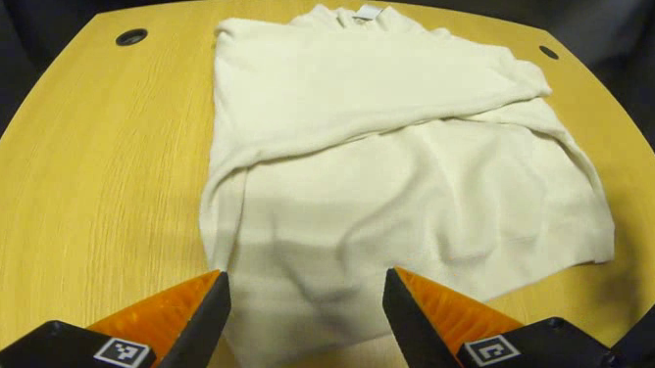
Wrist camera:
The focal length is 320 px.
(1) Measured from the camera, is point x=248, y=219 farther than the cream garment at x=391, y=182? Yes or no?
Solution: no
(2) Determine whether point x=322, y=225 or point x=253, y=289 is closer to the camera.
Solution: point x=253, y=289
(3) Estimate the true distance between point x=70, y=299 and the cream garment at x=391, y=182.
Solution: approximately 297 mm
(4) How far back from the lens is point x=475, y=265?
Solution: approximately 219 mm
(5) In the actual world, point x=253, y=289 is how far from point x=475, y=265?
Solution: approximately 164 mm
(6) Find the distance between point x=272, y=119 and the camera.
Solution: approximately 296 mm
(7) What is the distance between the camera and point x=444, y=323?
Solution: approximately 97 mm
